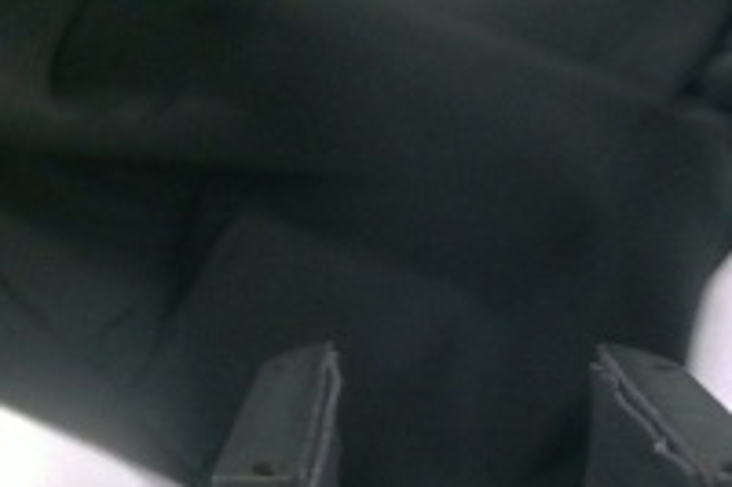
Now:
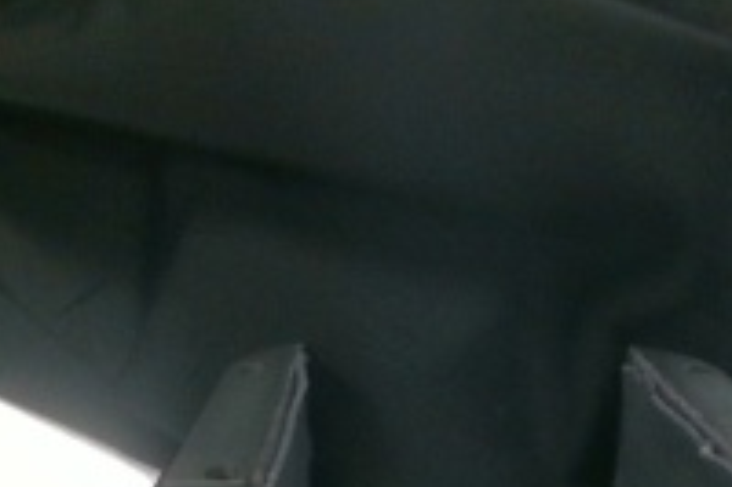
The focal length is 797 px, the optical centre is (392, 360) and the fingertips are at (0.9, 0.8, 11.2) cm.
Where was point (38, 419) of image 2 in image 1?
[49, 430]
